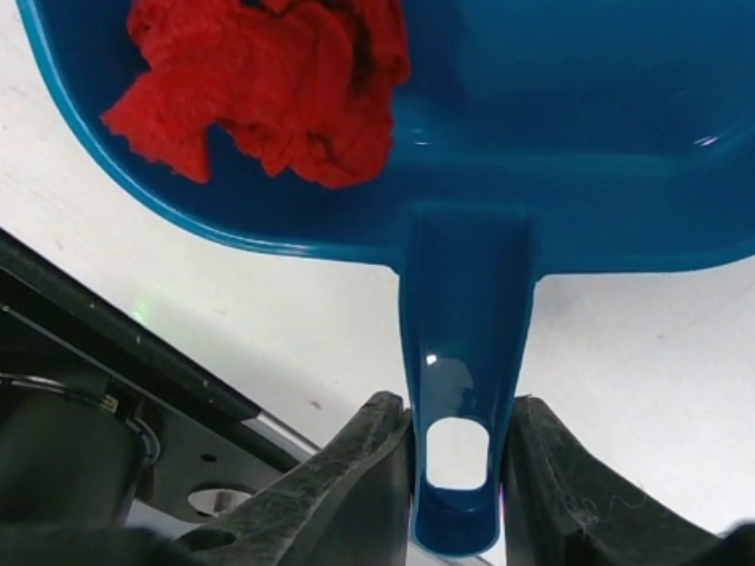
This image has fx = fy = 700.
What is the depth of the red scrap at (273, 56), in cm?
8.9
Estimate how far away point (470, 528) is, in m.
0.139
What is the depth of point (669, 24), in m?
0.111
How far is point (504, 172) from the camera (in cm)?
12.1
